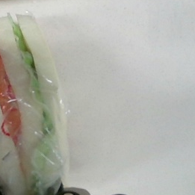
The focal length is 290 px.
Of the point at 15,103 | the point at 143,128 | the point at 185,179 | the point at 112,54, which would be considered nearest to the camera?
the point at 15,103

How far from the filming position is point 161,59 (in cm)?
24.7

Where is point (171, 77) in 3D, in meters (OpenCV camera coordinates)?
(0.062, -0.018, 0.254)

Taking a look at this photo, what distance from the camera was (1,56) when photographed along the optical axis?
0.14 metres

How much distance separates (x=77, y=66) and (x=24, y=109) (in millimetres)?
102

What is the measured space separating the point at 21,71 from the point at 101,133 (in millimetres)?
128

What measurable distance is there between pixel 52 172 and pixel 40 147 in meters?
0.01

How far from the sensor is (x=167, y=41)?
24.4 cm

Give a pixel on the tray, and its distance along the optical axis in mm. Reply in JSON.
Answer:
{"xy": [184, 91], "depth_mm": 261}

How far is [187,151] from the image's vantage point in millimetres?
281

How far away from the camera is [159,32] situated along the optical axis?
9.44 inches

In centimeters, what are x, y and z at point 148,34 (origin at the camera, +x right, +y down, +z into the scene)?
(4.1, -5.1, 23.8)

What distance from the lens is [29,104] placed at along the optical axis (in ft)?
0.46

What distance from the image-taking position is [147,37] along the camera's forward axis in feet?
0.78

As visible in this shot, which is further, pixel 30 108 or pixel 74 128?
pixel 74 128

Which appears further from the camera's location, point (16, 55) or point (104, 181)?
point (104, 181)

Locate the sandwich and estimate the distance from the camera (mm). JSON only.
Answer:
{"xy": [18, 110], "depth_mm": 136}

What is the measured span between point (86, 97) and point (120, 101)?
30 mm

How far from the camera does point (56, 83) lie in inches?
5.77
